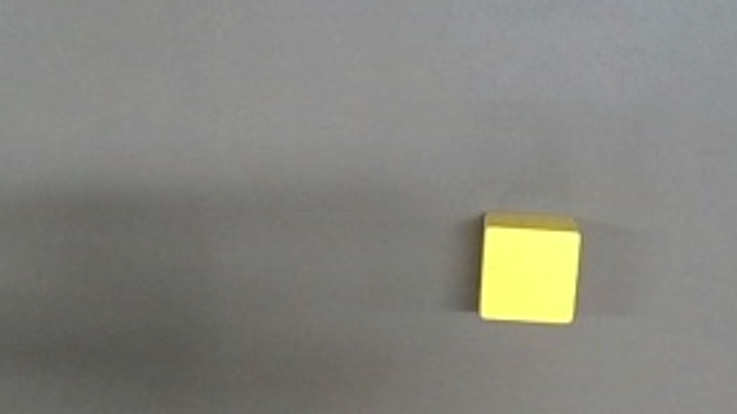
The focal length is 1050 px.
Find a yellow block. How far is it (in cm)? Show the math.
Location: (531, 267)
Edges: (527, 322), (533, 215)
Size in the image = √((533 − 527)² + (322 − 215)²) = 107 px
True size ≈ 5.6 cm
Distance = focal length × true size ÷ size in the image = 1050 × 5.6 ÷ 107 = 55.0 cm
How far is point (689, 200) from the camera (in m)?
0.573
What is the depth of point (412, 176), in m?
0.577
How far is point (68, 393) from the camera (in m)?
0.619
